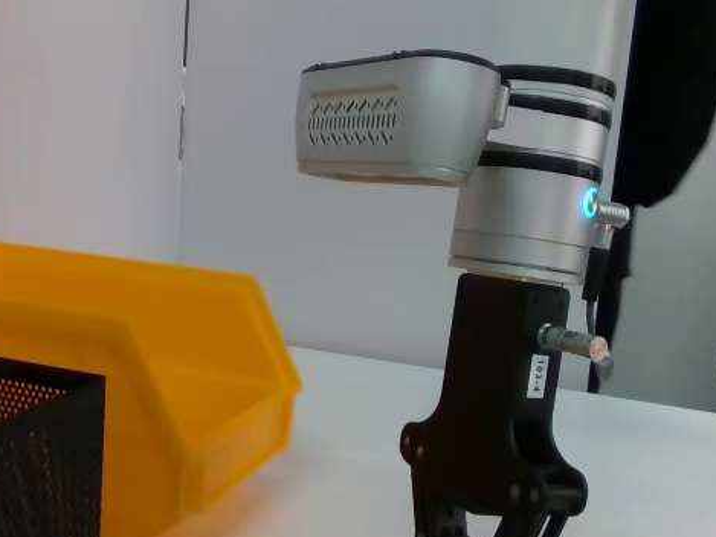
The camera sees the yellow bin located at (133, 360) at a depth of 16.2 inches.
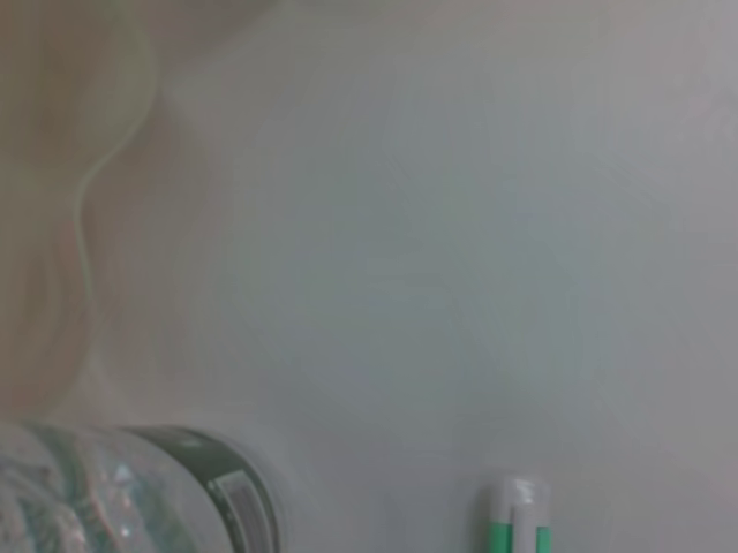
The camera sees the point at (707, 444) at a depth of 7.7 inches.
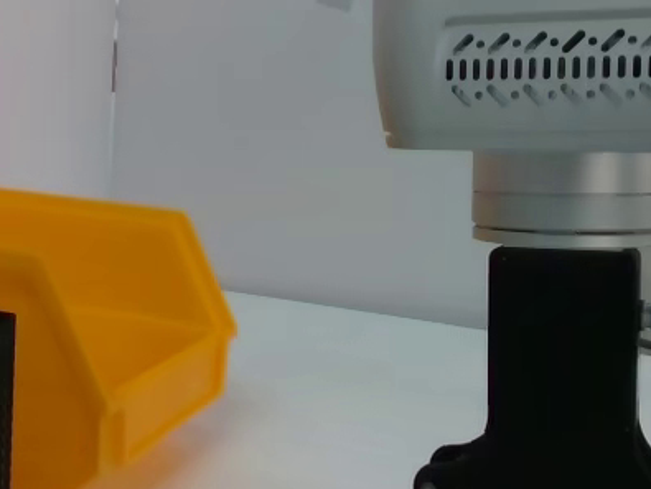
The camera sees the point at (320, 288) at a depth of 33.7 inches.
